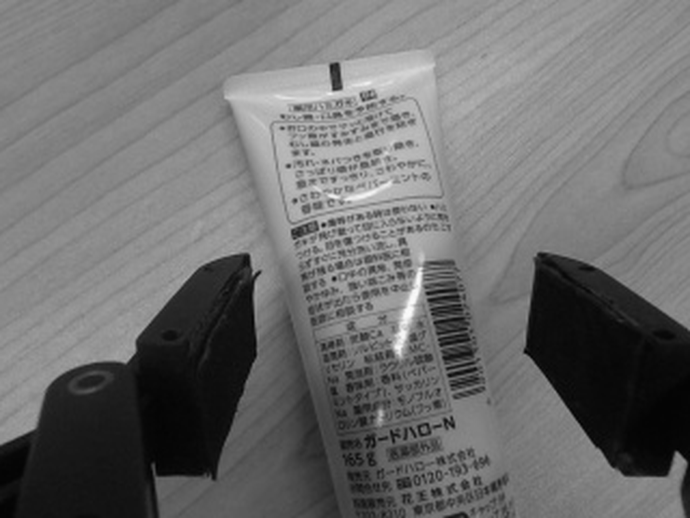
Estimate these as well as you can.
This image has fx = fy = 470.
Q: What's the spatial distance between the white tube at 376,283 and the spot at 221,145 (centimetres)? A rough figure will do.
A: 7 cm
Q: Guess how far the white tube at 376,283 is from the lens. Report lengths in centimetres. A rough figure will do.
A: 11 cm
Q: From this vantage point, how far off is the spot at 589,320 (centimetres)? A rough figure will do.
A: 8 cm
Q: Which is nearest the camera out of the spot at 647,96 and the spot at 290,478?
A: the spot at 290,478
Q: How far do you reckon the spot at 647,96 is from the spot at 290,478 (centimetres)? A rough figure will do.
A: 16 cm
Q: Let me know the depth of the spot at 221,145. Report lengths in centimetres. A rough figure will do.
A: 14 cm
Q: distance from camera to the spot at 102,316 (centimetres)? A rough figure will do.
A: 13 cm
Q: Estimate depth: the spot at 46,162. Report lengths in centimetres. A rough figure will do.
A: 14 cm
